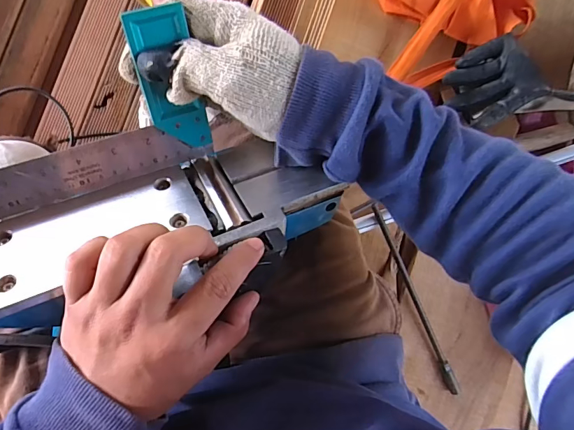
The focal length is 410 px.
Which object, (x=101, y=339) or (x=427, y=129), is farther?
(x=427, y=129)

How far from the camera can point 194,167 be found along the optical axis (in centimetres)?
31.8

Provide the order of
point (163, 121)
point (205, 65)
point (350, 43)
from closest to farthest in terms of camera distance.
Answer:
point (205, 65) → point (163, 121) → point (350, 43)

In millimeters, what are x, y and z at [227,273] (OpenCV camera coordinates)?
(-35, 35, 240)

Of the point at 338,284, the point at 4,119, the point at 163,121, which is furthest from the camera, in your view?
the point at 4,119

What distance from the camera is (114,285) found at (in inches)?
8.53

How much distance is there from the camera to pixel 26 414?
236 millimetres

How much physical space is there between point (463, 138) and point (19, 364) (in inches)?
14.89

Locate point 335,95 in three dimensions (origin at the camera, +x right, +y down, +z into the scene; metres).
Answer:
(0.031, -0.078, 0.271)

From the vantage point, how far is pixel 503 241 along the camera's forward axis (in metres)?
0.28

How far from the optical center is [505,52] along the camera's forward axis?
567 mm

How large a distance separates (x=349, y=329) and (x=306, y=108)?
0.675 ft

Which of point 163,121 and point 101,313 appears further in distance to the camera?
point 163,121

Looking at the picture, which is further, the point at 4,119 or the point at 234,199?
the point at 4,119

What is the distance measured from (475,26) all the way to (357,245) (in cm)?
37.9

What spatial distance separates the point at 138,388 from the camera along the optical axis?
0.743 ft

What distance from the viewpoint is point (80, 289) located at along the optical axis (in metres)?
0.22

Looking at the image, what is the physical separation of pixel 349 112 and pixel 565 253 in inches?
6.31

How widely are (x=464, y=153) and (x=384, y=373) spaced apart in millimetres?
225

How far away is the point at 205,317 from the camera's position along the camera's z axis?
230mm

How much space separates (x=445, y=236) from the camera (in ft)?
1.00

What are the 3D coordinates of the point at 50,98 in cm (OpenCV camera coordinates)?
(-44.2, -21.9, 73.2)

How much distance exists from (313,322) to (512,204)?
18.0 cm
